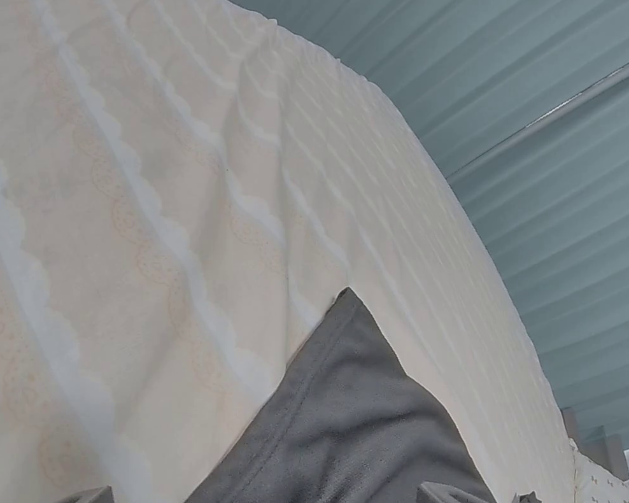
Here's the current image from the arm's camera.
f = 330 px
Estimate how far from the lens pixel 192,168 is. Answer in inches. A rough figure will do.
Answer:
About 8in.
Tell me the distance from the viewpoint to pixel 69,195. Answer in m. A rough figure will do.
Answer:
About 0.14m.
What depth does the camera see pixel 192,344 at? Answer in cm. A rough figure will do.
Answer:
About 14cm.
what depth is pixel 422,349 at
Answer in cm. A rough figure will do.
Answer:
About 33cm.
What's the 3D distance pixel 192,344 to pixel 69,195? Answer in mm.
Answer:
About 96mm.
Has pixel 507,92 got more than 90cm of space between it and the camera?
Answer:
Yes.
